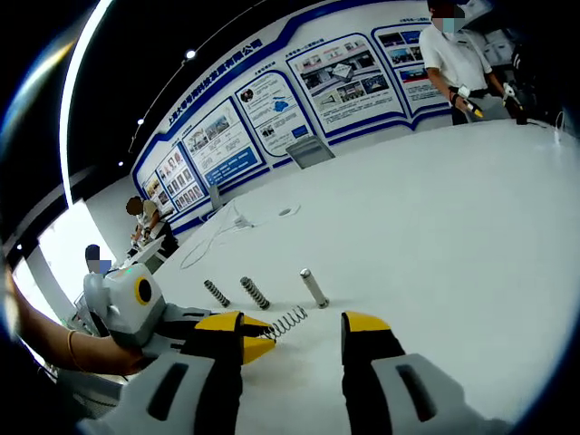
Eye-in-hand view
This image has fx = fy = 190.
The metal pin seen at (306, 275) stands 5.8 centimeters high.
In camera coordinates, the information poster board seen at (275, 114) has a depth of 199.5 centimeters.
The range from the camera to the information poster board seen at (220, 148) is 244.0 centimeters.
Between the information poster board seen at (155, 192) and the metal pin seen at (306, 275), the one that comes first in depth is the metal pin.
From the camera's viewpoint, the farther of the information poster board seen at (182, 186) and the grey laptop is the information poster board.
